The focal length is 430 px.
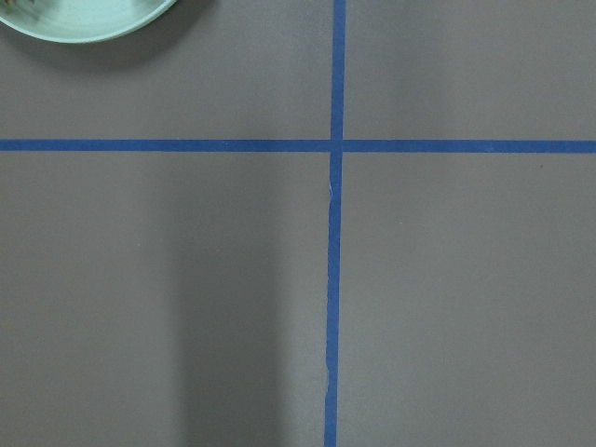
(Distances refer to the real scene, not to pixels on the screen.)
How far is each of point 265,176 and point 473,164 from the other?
17.2 cm

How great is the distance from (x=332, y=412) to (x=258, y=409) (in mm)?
64

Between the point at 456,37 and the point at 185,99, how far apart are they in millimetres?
231

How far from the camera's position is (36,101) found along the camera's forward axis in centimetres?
37.4

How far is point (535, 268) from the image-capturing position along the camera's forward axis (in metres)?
0.352

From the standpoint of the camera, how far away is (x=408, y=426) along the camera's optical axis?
0.362 metres

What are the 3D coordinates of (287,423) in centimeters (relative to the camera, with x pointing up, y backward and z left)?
(-17.3, -36.9, 0.9)

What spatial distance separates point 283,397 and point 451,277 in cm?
17.5

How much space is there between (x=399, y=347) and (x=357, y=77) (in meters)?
0.229

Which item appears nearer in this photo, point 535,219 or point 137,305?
point 535,219

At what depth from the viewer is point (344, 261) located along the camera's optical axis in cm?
36.2

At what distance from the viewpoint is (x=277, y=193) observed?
1.193ft

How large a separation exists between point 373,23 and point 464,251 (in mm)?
203

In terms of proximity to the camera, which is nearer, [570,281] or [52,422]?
[570,281]

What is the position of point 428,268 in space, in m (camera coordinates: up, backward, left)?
(-0.039, -0.358, -0.109)

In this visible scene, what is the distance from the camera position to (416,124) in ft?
1.164

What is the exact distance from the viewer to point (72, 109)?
1.221ft

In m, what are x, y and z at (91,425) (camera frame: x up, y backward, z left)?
(-0.180, -0.380, 0.183)

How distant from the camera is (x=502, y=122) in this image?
1.150ft

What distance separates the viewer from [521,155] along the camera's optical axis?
1.149 ft
